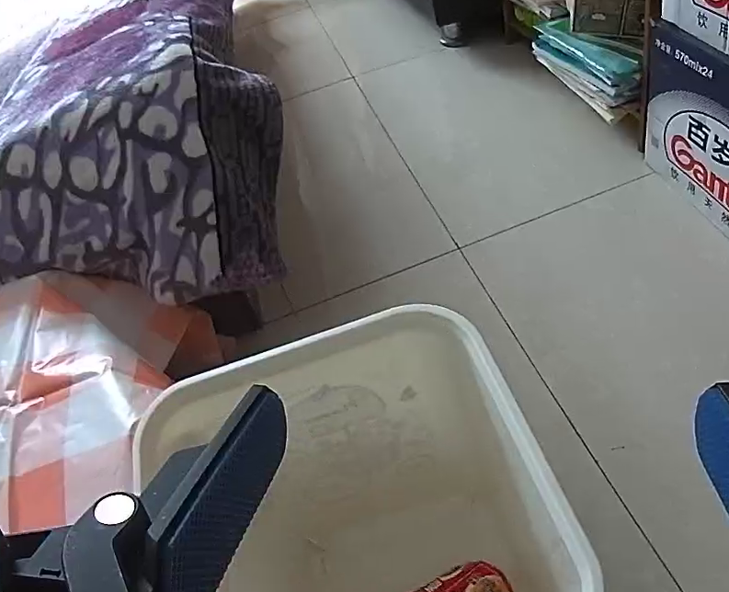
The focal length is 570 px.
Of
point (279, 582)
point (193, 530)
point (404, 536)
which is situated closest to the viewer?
point (193, 530)

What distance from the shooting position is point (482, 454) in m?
0.408

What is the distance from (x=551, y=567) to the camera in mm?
297

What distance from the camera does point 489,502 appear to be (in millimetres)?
464

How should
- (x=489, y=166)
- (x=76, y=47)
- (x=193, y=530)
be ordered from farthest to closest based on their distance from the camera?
(x=489, y=166)
(x=76, y=47)
(x=193, y=530)

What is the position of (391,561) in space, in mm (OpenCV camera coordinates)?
(13, 235, 467)

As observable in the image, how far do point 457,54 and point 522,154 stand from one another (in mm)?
400

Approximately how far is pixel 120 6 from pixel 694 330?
912 millimetres

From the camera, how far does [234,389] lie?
350 mm

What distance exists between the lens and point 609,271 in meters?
0.644

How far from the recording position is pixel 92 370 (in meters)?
0.391

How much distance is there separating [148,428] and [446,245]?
502 mm

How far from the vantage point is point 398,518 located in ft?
1.595

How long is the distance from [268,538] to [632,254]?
0.533 meters

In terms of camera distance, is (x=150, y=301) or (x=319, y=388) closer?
(x=319, y=388)

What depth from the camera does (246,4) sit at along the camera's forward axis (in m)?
1.742

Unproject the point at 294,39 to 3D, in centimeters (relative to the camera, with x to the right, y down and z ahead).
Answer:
(-20.7, -65.5, 137.5)

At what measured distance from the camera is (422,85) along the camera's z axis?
105.1cm

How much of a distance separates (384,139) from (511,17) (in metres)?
0.411

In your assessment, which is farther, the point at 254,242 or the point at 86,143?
the point at 254,242

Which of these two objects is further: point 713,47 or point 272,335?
point 272,335

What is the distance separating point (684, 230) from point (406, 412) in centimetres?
49.0

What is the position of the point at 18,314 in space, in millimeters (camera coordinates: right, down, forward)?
(-325, 25, 456)
